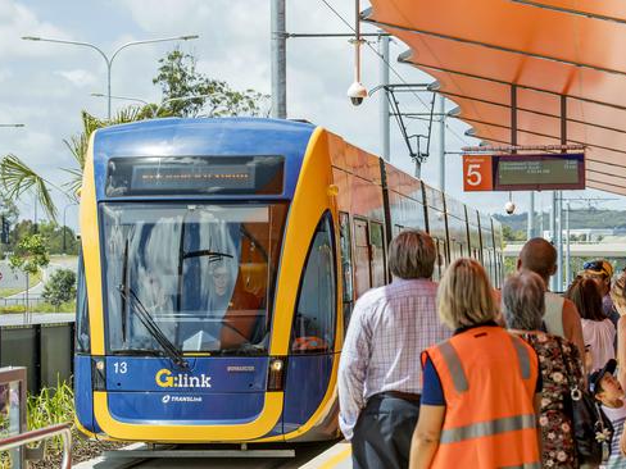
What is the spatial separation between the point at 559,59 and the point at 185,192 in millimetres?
9022

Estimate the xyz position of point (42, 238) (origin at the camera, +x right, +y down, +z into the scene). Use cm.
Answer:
(-1429, 24, 7536)

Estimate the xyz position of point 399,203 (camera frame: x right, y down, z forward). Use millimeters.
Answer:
(1096, -398, 17993)

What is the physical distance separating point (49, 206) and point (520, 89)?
8409 millimetres

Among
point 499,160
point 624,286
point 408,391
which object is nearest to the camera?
point 408,391

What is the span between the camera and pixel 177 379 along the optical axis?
484 inches

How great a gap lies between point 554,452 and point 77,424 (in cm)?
710

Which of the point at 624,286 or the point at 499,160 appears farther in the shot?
the point at 499,160

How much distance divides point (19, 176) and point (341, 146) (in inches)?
360

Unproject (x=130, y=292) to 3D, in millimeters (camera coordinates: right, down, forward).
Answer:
(-1609, 514, 12528)

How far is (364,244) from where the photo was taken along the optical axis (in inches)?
584

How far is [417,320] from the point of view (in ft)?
22.4

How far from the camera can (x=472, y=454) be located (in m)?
5.43

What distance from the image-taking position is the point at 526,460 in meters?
5.52

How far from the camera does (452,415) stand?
542 cm

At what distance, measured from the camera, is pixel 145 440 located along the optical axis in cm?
1230

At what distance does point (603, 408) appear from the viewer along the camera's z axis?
27.8 ft

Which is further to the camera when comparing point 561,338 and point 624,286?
point 624,286

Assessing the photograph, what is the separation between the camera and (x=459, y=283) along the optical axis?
5566 millimetres

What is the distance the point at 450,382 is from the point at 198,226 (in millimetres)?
7424

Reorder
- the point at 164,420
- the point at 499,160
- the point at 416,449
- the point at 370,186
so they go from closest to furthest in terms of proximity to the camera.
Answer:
the point at 416,449
the point at 164,420
the point at 370,186
the point at 499,160

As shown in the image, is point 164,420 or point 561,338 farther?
point 164,420

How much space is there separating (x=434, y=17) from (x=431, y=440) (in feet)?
45.1
